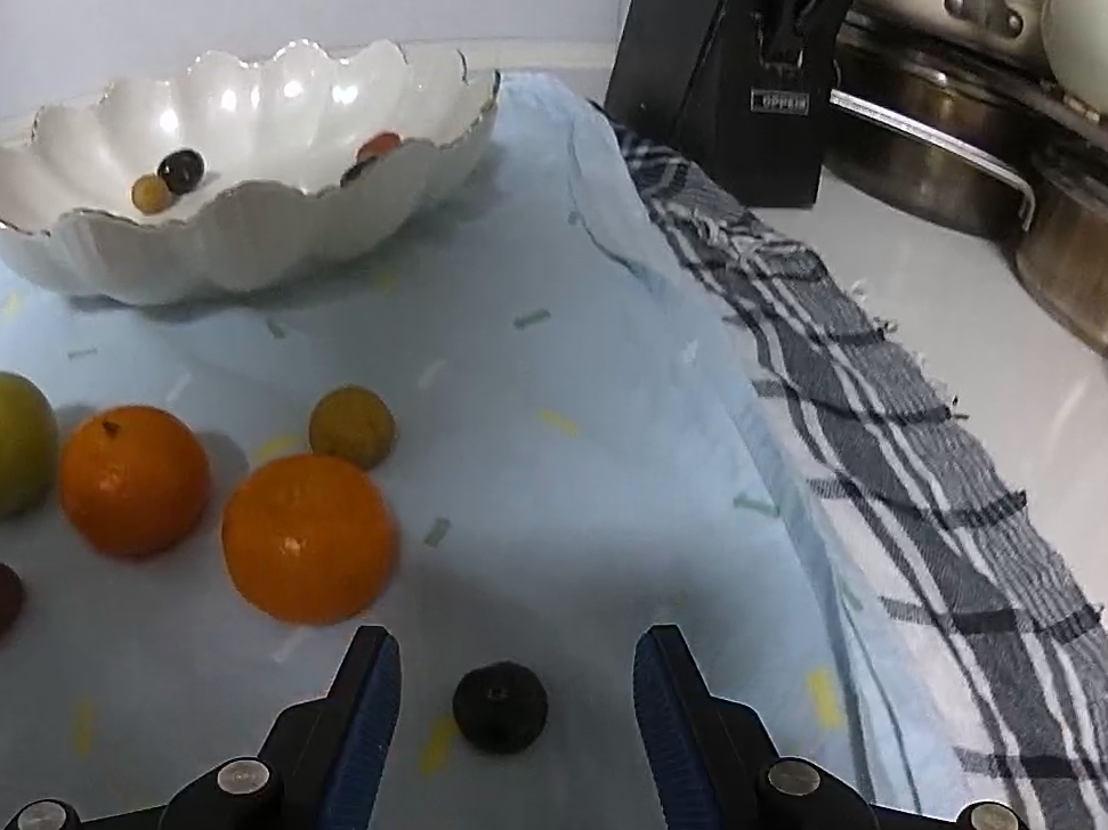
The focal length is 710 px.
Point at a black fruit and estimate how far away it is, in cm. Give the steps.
Position in the image: (502, 706)
Edges: (458, 726), (546, 691)
Size in pixels = √((546 - 458)² + (726 - 691)²) = 95 px
True size ≈ 2.1 cm
Depth = focal length · true size / size in pixels = 710 · 2.1 / 95 = 15.7 cm
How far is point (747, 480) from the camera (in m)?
0.204
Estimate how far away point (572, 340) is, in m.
0.255
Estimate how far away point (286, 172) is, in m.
0.372
